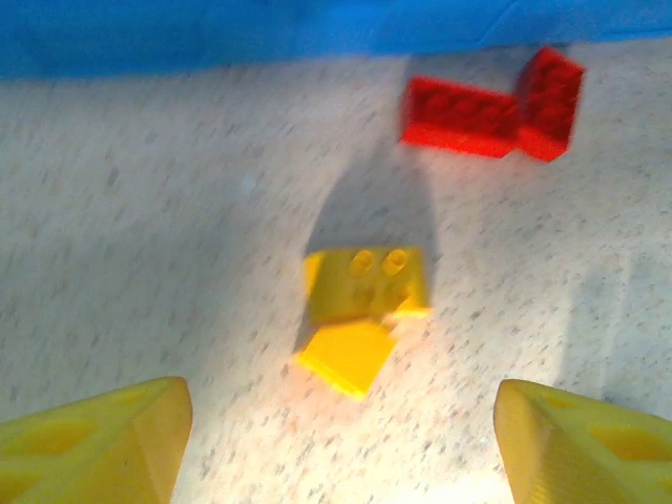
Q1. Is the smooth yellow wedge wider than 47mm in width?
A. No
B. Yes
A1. A

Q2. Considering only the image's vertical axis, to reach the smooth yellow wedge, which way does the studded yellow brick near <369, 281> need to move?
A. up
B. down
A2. B

